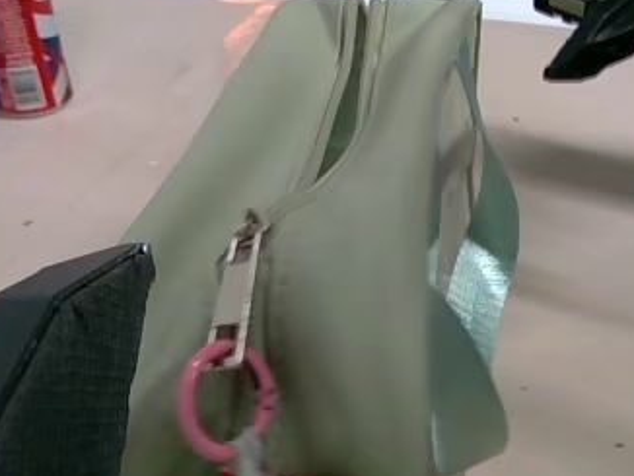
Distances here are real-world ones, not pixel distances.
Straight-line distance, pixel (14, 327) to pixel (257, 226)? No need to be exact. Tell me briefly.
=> Estimated: 3 inches.
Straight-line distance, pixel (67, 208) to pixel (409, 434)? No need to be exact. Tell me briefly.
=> Estimated: 15 inches.
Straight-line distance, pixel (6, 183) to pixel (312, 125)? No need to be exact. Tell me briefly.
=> Estimated: 13 inches.
